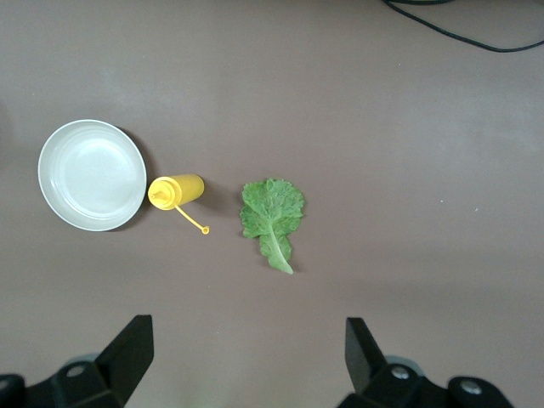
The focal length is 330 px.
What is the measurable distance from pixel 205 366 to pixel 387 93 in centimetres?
62.6

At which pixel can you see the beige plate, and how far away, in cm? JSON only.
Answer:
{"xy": [92, 174], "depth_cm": 60.3}

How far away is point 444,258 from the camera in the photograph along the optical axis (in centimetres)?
60.7

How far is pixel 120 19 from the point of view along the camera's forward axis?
1.853ft

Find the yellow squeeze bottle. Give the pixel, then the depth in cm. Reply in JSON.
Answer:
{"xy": [176, 191], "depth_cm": 47.6}

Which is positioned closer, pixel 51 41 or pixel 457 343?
pixel 51 41

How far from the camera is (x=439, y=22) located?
546 mm

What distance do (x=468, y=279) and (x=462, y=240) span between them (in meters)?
0.076

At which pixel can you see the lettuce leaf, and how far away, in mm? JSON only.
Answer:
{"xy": [272, 212], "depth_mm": 588}

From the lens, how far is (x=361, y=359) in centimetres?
11.9

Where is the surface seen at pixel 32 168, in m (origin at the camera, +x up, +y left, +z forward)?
(0.069, 0.454, 0.612)

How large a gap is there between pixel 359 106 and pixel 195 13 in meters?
0.324

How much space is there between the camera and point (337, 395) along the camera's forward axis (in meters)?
0.659

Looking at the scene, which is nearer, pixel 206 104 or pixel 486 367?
pixel 206 104

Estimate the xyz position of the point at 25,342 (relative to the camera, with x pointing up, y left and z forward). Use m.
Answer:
(-0.281, 0.508, 0.668)

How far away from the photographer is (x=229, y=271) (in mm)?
628

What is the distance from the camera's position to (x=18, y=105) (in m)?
0.595

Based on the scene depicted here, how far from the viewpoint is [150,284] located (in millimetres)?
638

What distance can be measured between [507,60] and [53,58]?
31.06 inches

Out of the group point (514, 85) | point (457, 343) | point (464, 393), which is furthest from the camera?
point (457, 343)
